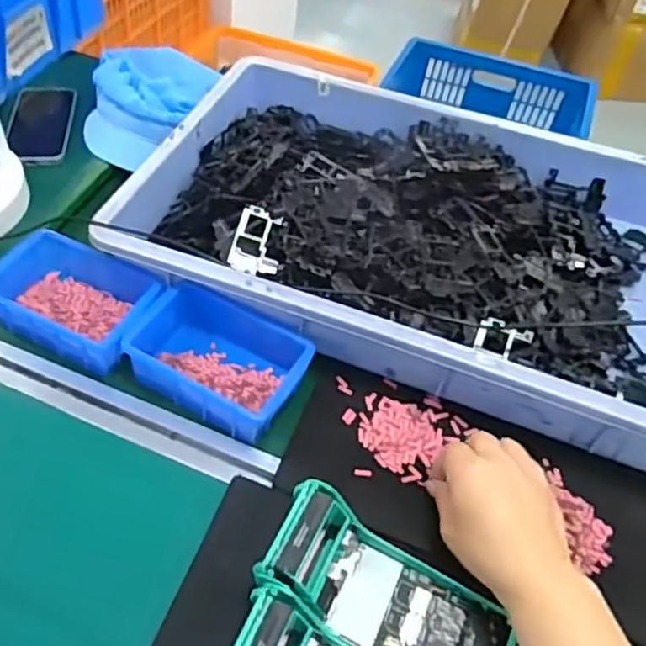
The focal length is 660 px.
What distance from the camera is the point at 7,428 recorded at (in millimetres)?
650

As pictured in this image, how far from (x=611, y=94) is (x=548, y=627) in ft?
7.463

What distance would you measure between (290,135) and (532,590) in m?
0.546

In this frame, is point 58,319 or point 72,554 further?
point 72,554

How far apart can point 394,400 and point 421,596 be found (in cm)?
17.2

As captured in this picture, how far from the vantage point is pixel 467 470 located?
479 millimetres

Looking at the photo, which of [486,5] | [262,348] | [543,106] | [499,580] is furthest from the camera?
[486,5]

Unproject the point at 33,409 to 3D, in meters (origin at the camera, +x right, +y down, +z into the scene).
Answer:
(-0.310, 0.092, 0.667)

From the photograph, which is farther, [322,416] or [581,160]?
[581,160]

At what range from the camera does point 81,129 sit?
75.9 cm

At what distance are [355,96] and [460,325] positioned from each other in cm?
34.1

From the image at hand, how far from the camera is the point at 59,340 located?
1.846 feet

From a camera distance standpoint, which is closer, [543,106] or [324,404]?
[324,404]

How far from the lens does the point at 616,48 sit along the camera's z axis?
7.222ft

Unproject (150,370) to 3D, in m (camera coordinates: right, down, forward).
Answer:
(-0.152, 0.041, 0.557)

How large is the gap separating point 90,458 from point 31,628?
0.170m

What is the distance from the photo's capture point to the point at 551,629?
40.6 cm

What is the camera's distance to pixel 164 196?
2.235 feet

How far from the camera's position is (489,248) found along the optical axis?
0.637m

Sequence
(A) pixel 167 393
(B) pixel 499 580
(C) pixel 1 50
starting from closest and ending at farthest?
(B) pixel 499 580 < (A) pixel 167 393 < (C) pixel 1 50

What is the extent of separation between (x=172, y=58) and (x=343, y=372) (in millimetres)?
518

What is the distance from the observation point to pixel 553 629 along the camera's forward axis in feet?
1.332

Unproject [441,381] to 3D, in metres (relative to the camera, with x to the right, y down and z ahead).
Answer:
(0.095, 0.049, 0.569)
